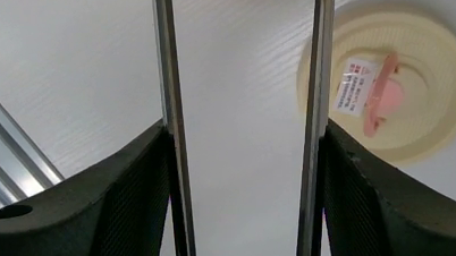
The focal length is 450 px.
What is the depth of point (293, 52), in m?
0.308
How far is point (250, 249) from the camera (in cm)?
38.0
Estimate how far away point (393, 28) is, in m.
0.283
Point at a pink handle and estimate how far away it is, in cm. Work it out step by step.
Pixel: (372, 119)
Edges: (367, 136), (390, 54)
Size in the image = sqrt((390 - 367)**2 + (136 - 54)**2) = 85 px
True size ~ 5.9 cm
Depth = focal length * true size / size in the image = 450 * 5.9 / 85 = 31.2 cm
